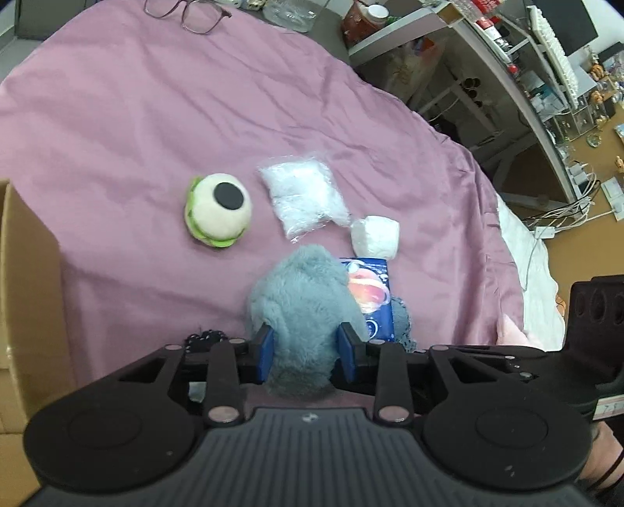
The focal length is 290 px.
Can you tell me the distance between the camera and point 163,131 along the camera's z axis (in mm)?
220

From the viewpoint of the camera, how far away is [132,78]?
0.211m

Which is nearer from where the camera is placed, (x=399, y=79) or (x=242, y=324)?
(x=242, y=324)

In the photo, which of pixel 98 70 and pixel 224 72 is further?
pixel 224 72

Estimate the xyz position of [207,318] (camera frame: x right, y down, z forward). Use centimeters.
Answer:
(-7.1, 4.1, 19.2)

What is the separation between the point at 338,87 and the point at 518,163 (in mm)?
1196

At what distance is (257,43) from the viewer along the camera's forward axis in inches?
12.77

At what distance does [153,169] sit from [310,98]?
232 mm

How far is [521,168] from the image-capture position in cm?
104.6

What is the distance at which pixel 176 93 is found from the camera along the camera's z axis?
237 millimetres

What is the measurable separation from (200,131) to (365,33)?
0.567 metres

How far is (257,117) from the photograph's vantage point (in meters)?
0.280

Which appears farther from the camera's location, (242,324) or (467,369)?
(242,324)

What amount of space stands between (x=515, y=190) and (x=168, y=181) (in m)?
1.378

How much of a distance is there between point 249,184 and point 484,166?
52.80 inches

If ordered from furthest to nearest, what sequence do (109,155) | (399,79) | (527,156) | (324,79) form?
(527,156) → (399,79) → (324,79) → (109,155)

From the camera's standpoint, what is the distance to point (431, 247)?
0.350m

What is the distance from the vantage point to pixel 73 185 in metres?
0.165

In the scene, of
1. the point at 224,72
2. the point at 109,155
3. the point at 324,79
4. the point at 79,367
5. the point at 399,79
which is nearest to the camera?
the point at 79,367

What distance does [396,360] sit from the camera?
3.40 inches

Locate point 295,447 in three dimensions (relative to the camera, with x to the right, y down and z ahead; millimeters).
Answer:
(-3, 38, 50)

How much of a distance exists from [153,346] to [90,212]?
10.9cm

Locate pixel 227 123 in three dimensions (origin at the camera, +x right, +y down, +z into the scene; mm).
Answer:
(-81, -135, 259)
